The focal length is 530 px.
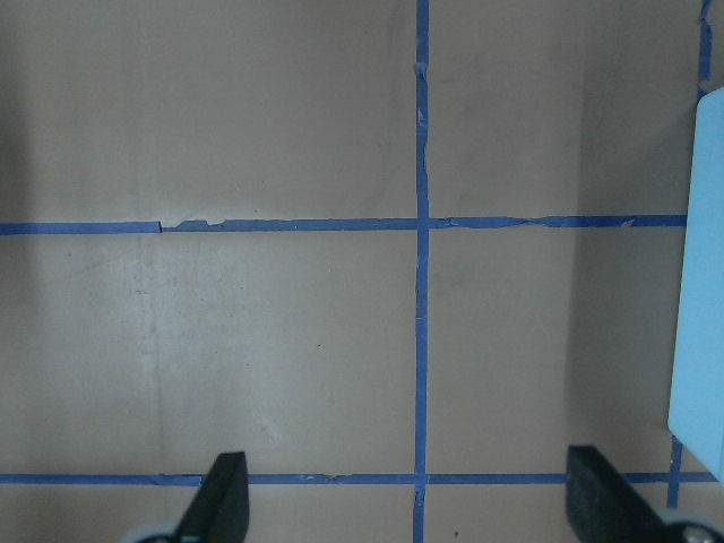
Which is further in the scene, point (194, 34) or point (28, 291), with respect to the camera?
point (28, 291)

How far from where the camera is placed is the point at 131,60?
0.444m

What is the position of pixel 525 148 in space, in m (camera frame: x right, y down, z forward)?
(0.138, -0.105, 0.450)

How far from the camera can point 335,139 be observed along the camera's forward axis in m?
0.451

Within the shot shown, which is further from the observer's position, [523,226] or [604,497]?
[523,226]

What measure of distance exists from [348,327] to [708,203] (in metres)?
0.318

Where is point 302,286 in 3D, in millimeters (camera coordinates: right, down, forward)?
(-55, 14, 471)

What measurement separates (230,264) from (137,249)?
0.274 ft

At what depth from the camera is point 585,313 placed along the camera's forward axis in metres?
0.470

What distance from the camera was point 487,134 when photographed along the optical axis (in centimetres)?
44.9

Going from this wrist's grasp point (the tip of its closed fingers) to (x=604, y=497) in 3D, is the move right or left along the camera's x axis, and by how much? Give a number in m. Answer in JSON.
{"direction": "right", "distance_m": 0.044}

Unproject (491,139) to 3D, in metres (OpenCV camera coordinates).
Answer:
(0.109, -0.113, 0.450)

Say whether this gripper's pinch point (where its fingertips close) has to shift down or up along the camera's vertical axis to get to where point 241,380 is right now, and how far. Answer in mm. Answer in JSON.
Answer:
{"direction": "down", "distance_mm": 43}

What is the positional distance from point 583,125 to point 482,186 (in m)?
0.098

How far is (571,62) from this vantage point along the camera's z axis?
439 mm

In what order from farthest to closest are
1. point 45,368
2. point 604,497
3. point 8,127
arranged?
point 45,368 → point 8,127 → point 604,497

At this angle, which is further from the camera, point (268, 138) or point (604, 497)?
point (268, 138)

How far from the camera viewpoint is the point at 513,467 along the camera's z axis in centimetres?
49.3

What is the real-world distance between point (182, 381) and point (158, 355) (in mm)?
32

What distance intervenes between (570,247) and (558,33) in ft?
0.589

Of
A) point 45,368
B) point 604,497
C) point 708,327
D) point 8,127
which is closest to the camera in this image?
point 604,497

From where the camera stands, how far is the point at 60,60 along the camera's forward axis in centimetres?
44.5

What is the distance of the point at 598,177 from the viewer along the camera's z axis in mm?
453

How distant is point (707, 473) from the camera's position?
1.607 ft

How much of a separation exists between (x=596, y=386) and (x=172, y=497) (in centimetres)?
41.1

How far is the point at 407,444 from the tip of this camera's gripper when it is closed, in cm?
34.8

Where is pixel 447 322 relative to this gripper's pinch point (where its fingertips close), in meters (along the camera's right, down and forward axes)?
(0.063, -0.011, 0.314)
